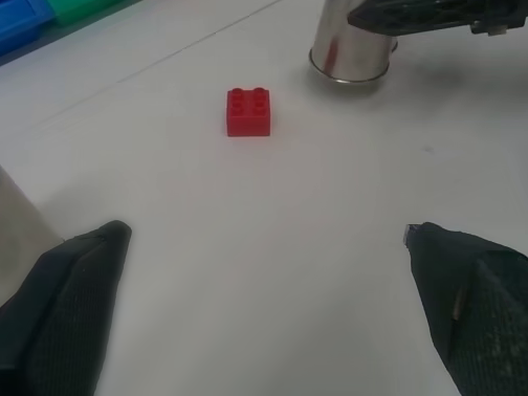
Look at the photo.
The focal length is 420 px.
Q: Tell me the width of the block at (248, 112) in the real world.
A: 31 mm
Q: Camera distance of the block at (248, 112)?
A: 291 mm
